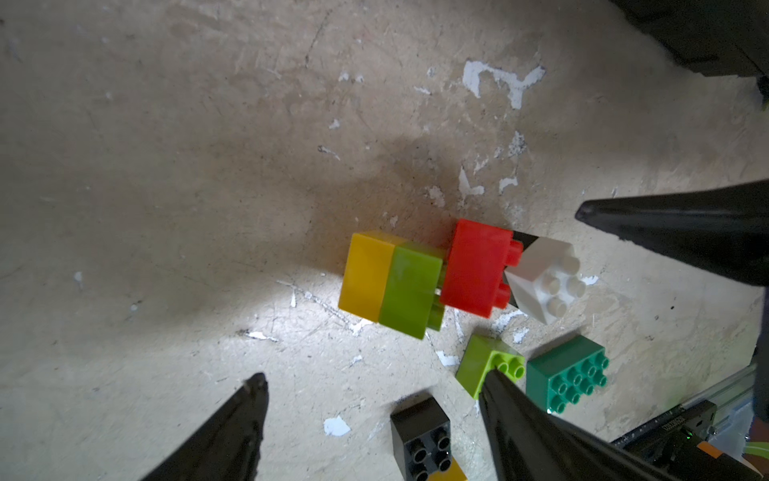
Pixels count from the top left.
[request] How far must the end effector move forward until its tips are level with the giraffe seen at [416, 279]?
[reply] roughly 0.027m
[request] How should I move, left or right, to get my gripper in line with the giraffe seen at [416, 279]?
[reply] right
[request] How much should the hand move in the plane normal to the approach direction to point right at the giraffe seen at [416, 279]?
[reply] 0.014m to the right; 0.024m up
